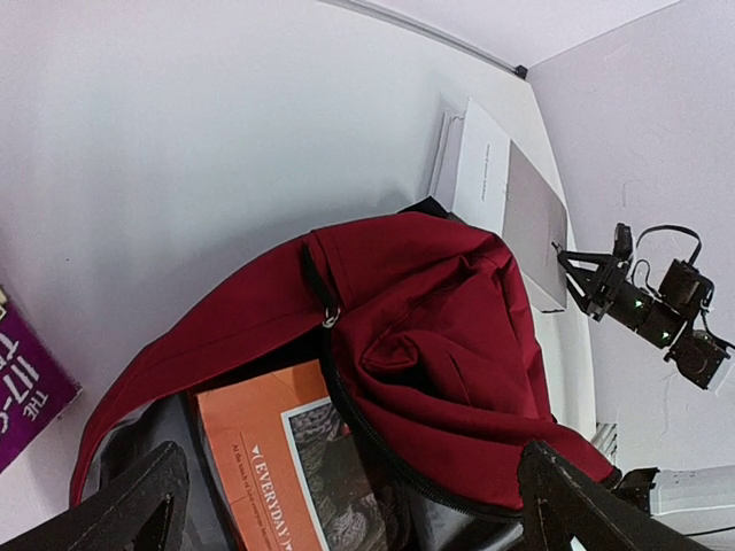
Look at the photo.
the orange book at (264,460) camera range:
8.6 inches
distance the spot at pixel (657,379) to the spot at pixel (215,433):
28.9 inches
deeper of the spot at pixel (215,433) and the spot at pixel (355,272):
The spot at pixel (355,272)
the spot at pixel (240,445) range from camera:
8.4 inches
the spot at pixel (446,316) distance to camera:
11.1 inches
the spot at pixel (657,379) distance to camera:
21.9 inches
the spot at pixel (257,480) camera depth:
8.4 inches
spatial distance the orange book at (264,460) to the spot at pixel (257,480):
0.5 inches
